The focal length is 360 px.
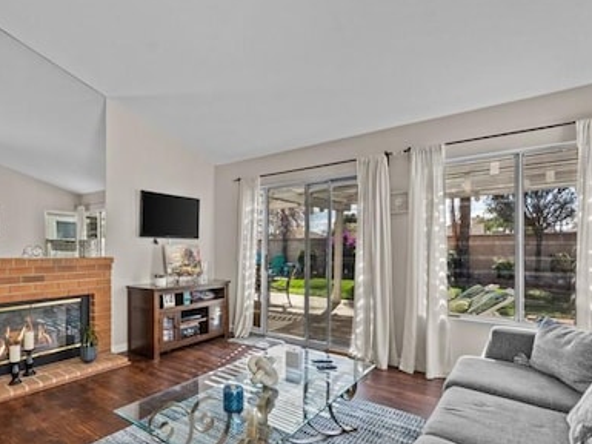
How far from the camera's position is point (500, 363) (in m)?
2.49

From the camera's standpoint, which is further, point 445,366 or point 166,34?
point 445,366

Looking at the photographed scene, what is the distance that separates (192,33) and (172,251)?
2.43 metres

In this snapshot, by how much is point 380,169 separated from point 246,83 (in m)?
1.61

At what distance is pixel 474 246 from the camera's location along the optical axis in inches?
147

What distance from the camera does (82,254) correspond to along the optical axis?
3.30m

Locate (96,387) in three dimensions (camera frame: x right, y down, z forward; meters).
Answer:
(-1.67, 1.39, 2.66)

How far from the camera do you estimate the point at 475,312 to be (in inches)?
144

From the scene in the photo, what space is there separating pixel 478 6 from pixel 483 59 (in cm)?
55

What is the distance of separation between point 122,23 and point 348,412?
3268mm

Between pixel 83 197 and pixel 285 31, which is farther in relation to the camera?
pixel 83 197

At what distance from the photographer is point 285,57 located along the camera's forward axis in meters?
2.90

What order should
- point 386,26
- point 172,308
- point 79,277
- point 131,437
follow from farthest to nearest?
point 172,308 > point 79,277 > point 386,26 > point 131,437

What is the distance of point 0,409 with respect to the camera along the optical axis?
214cm

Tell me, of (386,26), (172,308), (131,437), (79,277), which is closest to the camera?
(131,437)

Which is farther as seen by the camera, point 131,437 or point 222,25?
point 222,25

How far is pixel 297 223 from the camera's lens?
4624 millimetres

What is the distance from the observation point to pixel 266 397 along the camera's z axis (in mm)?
2001

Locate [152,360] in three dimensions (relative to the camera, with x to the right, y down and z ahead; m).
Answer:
(-1.51, 1.45, 3.45)

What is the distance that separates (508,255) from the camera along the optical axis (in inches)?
142

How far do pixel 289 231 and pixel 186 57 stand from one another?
2425mm

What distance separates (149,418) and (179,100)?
2.97 metres

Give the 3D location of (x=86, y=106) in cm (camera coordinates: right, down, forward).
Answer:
(-215, -117, 341)
